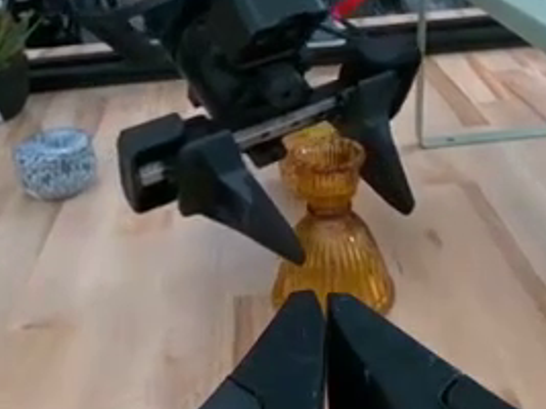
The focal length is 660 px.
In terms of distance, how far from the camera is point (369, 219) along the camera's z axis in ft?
1.50

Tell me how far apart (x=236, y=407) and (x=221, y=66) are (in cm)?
31.3

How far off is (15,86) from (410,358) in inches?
26.27

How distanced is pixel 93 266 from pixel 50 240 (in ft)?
0.18

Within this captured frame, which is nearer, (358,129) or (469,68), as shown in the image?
(358,129)

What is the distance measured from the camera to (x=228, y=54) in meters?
0.35

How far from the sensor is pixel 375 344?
0.08 meters

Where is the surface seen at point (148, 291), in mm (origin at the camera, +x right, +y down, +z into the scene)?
(-76, 53, 403)

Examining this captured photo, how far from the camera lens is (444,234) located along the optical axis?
0.43 metres

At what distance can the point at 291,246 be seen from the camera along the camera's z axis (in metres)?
0.33

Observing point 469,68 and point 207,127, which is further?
point 469,68

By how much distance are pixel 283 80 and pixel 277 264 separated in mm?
118

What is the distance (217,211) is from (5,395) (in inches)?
5.65

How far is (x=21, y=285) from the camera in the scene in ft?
1.38

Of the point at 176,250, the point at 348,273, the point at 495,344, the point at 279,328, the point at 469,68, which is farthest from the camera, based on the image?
the point at 469,68

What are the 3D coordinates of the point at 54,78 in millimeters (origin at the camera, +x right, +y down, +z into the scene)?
(-248, -142, 755)

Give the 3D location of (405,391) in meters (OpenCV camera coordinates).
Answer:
(0.014, 0.020, 0.072)

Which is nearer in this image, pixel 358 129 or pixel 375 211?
pixel 358 129

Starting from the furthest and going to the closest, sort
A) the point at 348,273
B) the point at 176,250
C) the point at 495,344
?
the point at 176,250 > the point at 348,273 > the point at 495,344

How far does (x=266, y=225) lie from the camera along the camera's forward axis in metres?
0.33

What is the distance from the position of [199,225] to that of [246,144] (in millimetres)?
114

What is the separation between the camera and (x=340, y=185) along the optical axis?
356mm

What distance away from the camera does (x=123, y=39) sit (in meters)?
0.75
